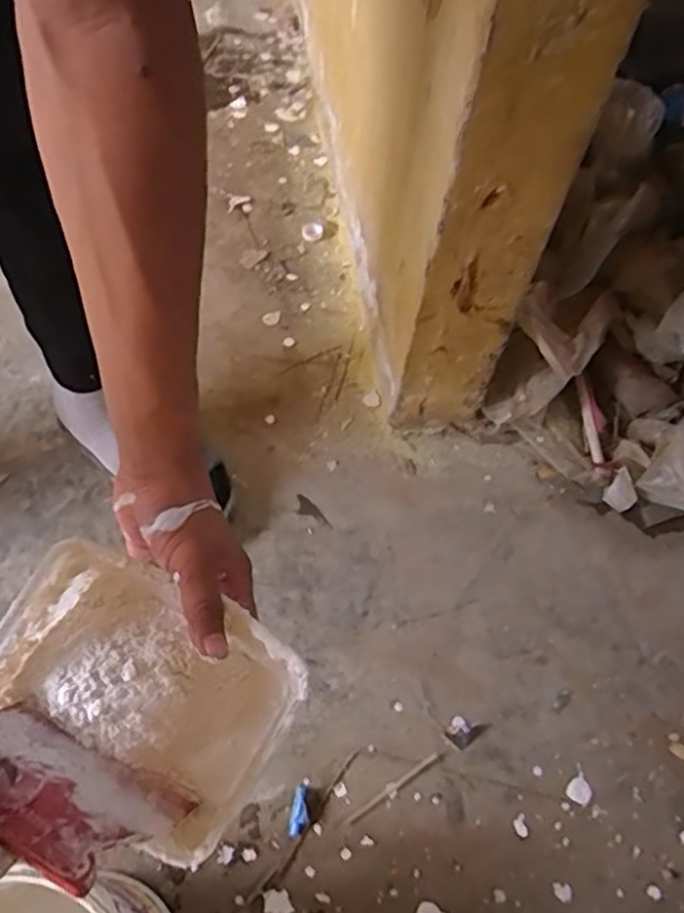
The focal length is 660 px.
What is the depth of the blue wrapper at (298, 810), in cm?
60.9
